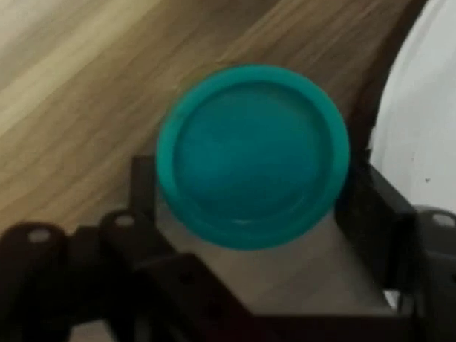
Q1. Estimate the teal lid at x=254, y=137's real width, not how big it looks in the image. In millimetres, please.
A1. Approximately 51 millimetres.

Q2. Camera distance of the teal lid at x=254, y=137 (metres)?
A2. Maybe 0.147 metres.

